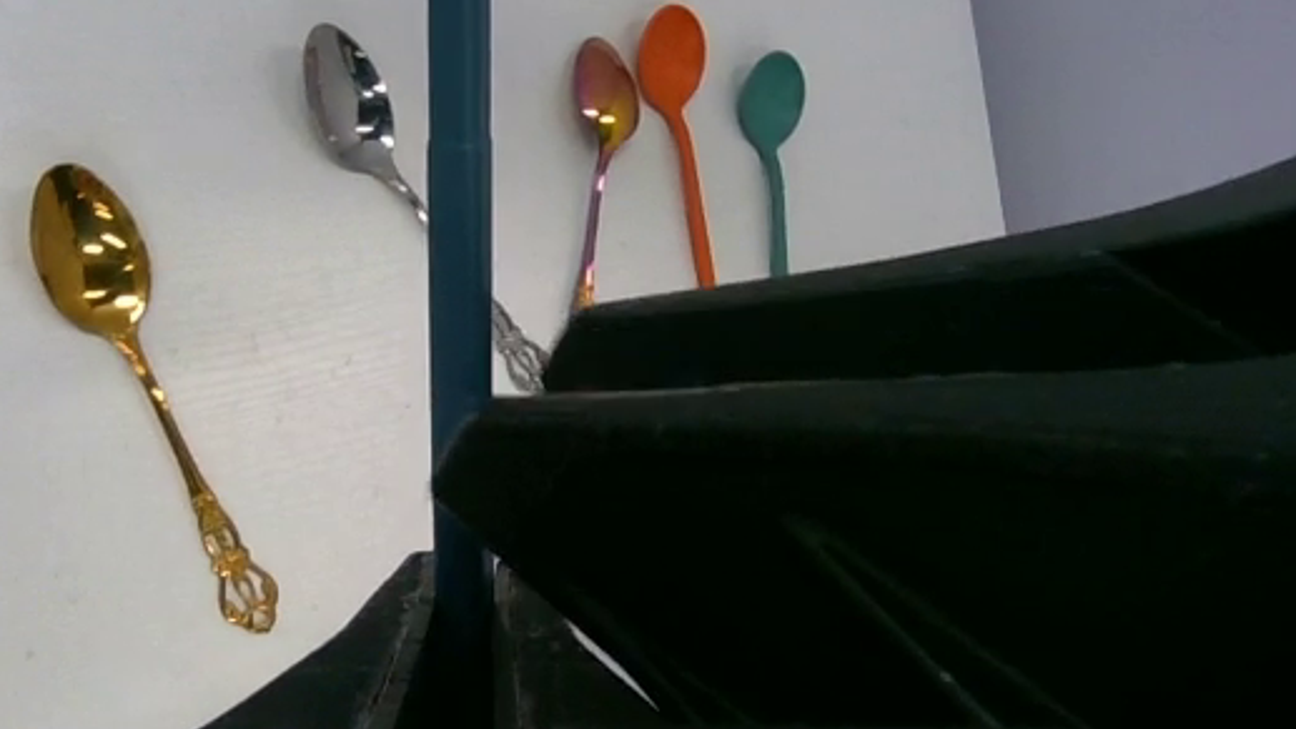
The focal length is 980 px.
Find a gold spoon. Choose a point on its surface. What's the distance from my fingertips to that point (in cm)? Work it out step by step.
Where the fingertips would meet: at (473, 577), depth: about 14.9 cm
Gold spoon: at (94, 261), depth: about 29.6 cm
Ahead = object depth - fingertip depth = 29.6 - 14.9 = 14.7 cm
Right of the fingertips: about -12.1 cm
Down from the fingertips: about -7.9 cm
Total distance = sqrt(ahead^2 + right^2 + down^2) = sqrt(14.7^2 + (-12.1)^2 + (-7.9)^2) = 20.6 cm
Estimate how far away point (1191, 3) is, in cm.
54.4
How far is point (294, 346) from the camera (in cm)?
34.9
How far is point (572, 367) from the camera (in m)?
0.116
